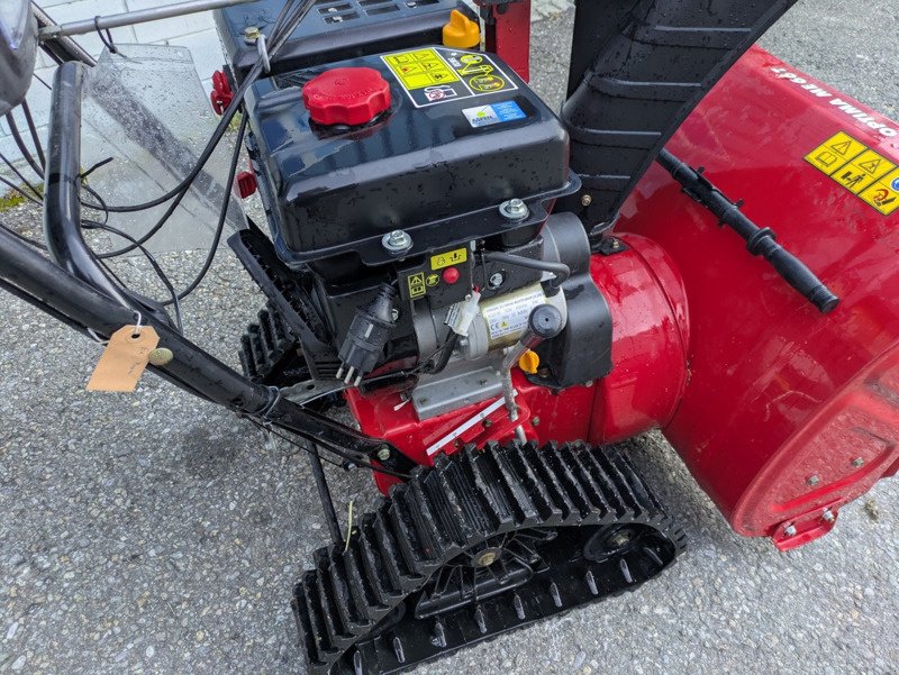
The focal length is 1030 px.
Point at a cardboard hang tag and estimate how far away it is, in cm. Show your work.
Pixel: (124, 359)
Opposite edges: (99, 390), (150, 326)
Apparent size = sqrt((150 - 99)^2 + (390 - 326)^2) = 82 px
Physical size ≈ 7.2 cm
Depth = focal length * physical size / apparent size = 1030 * 7.2 / 82 = 90.4 cm
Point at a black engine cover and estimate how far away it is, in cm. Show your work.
Pixel: (406, 157)
Opposite edges: (262, 180), (565, 135)
Apparent size = sqrt((565 - 262)^2 + (180 - 135)^2) = 306 px
Physical size ≈ 29.2 cm
Depth = focal length * physical size / apparent size = 1030 * 29.2 / 306 = 98.3 cm
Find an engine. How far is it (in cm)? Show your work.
Pixel: (419, 231)
Opposite edges: (288, 73), (554, 390)
Apparent size = sqrt((554 - 288)^2 + (390 - 73)^2) = 414 px
Physical size ≈ 40.7 cm
Depth = focal length * physical size / apparent size = 1030 * 40.7 / 414 = 101.3 cm
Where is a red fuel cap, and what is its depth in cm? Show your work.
Pixel: (346, 96)
Opposite edges: (302, 100), (389, 92)
Apparent size = sqrt((389 - 302)^2 + (100 - 92)^2) = 87 px
Physical size ≈ 8.2 cm
Depth = focal length * physical size / apparent size = 1030 * 8.2 / 87 = 97.1 cm
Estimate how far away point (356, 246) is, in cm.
97.4
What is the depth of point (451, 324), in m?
1.070
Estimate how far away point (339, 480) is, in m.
1.480
